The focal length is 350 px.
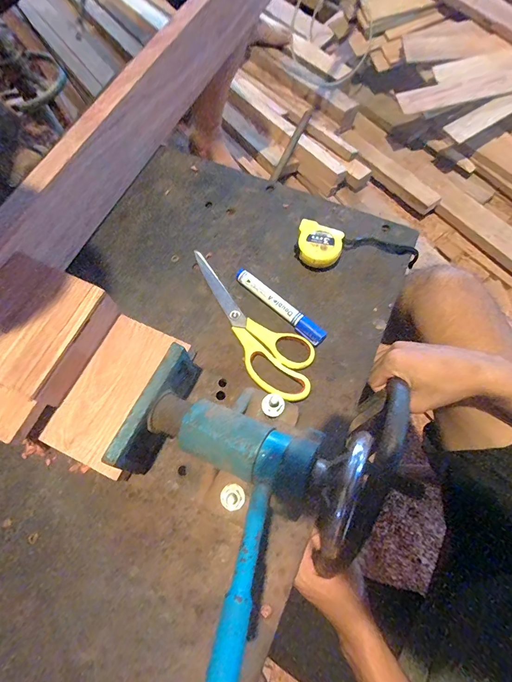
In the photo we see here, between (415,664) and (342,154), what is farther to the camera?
(342,154)

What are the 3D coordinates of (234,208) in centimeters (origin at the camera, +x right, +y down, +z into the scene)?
(-3.1, -19.0, 50.4)

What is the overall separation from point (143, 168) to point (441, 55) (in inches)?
46.32

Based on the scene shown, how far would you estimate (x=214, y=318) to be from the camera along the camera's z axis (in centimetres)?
44.0

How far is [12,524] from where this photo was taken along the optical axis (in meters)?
0.363

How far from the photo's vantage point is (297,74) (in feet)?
4.069

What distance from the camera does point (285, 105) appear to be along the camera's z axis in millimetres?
1267

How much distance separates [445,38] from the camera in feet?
3.670

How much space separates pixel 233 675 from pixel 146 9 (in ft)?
6.557

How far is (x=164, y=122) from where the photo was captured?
22.04 inches

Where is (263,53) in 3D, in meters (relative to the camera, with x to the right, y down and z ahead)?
(0.028, -1.050, 1.283)

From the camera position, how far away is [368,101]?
1258 mm

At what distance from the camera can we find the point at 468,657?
38.3cm

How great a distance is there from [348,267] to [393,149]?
1105 millimetres

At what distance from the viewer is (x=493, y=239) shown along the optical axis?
44.62 inches

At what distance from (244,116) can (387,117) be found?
0.514 m

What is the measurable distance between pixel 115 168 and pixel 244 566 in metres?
0.493

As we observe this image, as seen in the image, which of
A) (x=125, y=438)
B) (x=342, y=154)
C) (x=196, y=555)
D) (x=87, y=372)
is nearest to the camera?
(x=125, y=438)

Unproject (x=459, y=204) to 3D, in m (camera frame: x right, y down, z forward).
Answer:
(0.695, -0.467, 1.200)

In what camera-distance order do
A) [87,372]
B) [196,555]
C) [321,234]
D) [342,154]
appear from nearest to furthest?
[196,555], [87,372], [321,234], [342,154]

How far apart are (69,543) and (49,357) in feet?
0.617

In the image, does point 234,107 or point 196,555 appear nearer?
point 196,555
